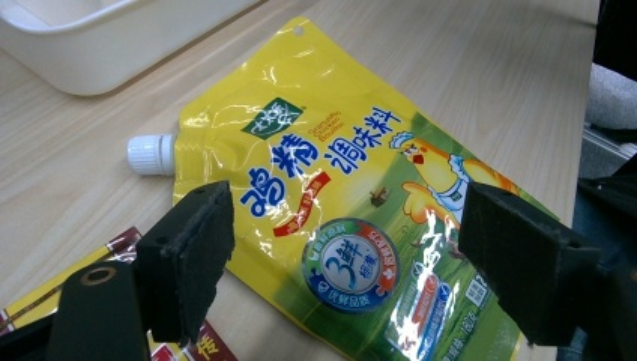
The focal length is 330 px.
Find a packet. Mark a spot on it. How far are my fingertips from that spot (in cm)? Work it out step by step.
Where the fingertips would meet: pixel (346, 202), depth ≈ 11.4 cm
Packet: pixel (347, 173), depth ≈ 16.4 cm
Forward = object depth − fingertip depth = 16.4 − 11.4 = 5.0 cm
Right of the fingertips ≈ 0.5 cm
Down from the fingertips ≈ -1.1 cm
Straight-line distance = √(forward² + right² + down²) = √(5.0² + 0.5² + (-1.1)²) = 5.1 cm
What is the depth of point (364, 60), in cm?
24.5
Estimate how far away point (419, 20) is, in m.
0.286
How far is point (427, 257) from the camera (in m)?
0.146
